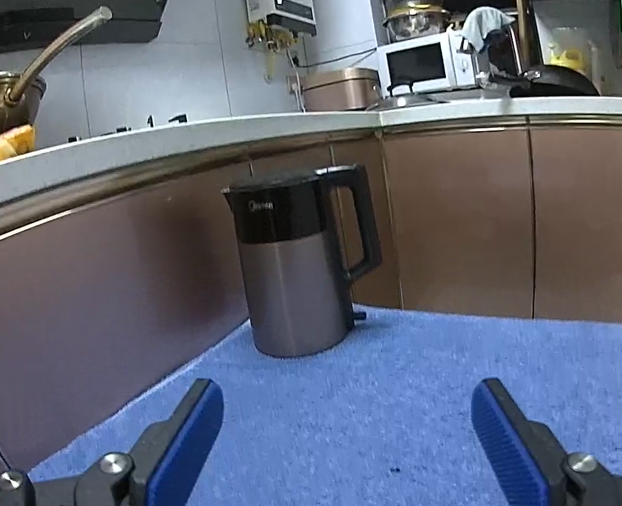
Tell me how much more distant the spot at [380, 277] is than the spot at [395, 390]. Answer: About 75.0 cm
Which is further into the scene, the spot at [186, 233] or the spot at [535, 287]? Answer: The spot at [535, 287]
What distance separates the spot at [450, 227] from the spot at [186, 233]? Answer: About 82.9 cm
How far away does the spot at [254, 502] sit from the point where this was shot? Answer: About 29.3 cm
